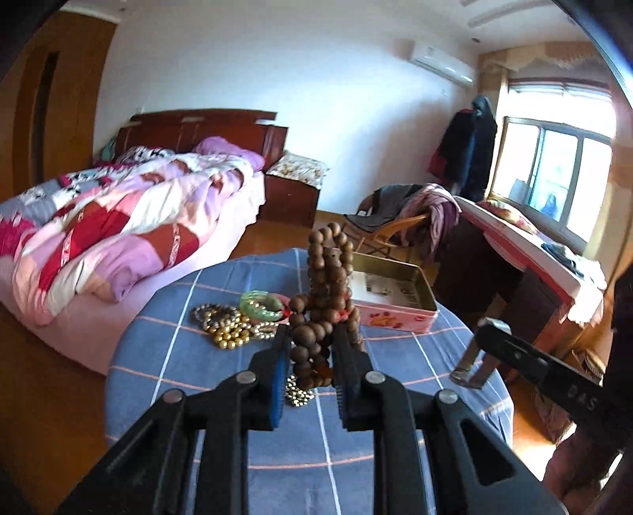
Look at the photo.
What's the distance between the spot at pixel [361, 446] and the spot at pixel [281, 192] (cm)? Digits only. 208.5
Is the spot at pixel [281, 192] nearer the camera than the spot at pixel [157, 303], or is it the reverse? spot at pixel [157, 303]
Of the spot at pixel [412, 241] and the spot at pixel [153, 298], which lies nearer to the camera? spot at pixel [153, 298]
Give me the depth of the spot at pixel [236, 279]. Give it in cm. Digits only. 38.8
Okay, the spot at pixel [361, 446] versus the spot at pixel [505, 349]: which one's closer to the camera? spot at pixel [505, 349]
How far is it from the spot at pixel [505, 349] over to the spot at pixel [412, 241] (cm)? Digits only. 126.1
